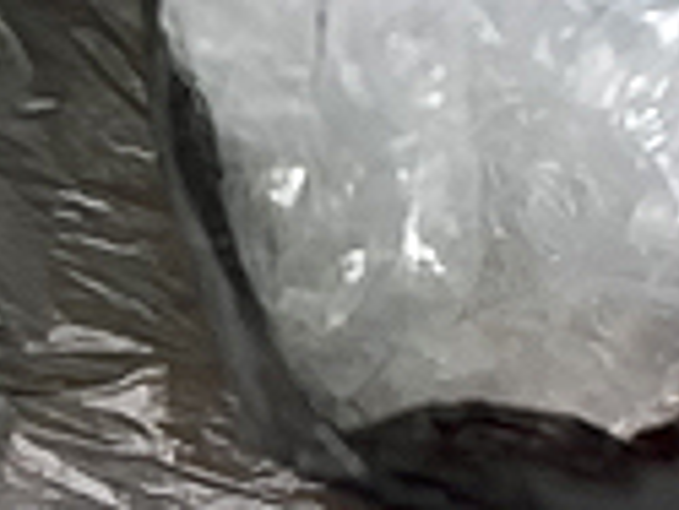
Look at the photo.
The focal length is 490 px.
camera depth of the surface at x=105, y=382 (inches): 5.9
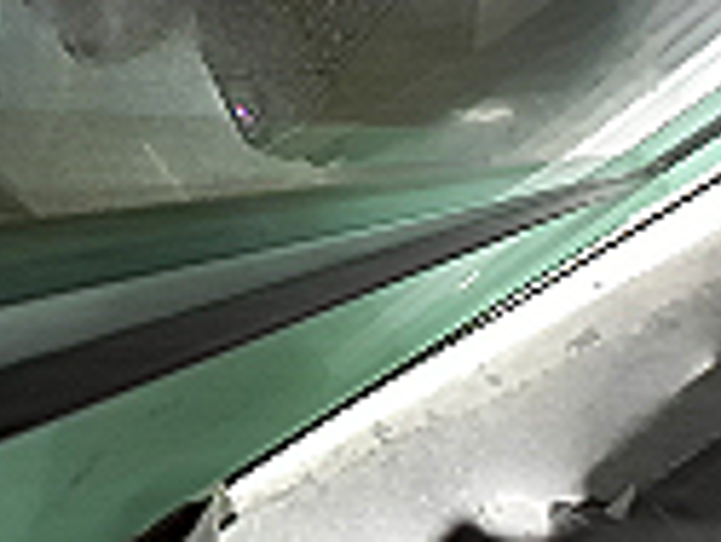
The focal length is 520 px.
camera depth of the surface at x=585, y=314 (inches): 38.3
